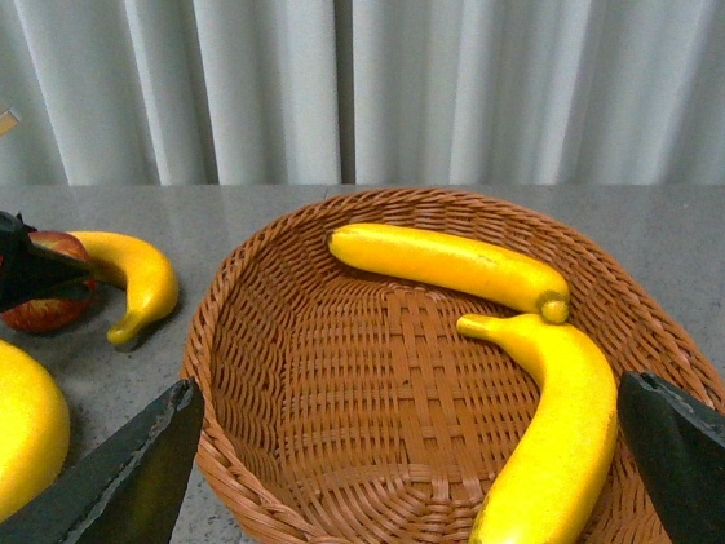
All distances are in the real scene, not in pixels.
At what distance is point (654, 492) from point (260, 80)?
60.6cm

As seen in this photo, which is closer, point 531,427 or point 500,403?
point 531,427

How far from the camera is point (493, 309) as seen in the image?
1.264 feet

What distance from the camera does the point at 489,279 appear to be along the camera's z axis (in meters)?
0.363

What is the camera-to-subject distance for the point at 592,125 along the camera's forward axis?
64.3cm

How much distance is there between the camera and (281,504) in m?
0.183

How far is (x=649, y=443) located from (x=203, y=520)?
22.2cm

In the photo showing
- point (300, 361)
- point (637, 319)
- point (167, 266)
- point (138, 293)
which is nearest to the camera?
point (637, 319)

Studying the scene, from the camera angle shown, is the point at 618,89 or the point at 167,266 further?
the point at 618,89

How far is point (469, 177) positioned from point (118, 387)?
18.99 inches

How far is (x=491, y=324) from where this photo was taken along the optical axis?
34.2 centimetres

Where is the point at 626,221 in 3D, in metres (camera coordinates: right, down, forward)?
(0.282, -0.054, 0.553)

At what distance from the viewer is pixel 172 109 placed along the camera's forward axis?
23.78 inches

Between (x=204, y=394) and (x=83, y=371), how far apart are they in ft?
0.527

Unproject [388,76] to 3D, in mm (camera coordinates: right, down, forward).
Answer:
(29, -224, 589)

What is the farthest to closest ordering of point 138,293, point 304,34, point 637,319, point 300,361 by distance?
point 304,34, point 138,293, point 300,361, point 637,319

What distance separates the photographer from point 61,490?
0.069m

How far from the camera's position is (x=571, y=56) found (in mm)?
576

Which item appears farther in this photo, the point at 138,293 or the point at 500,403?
the point at 138,293

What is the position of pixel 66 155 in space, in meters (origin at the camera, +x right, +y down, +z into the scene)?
(-0.364, -0.143, 0.622)

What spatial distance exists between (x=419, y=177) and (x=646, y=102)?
0.284 metres

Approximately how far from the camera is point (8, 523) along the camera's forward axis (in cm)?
6.3

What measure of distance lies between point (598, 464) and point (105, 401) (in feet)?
0.917
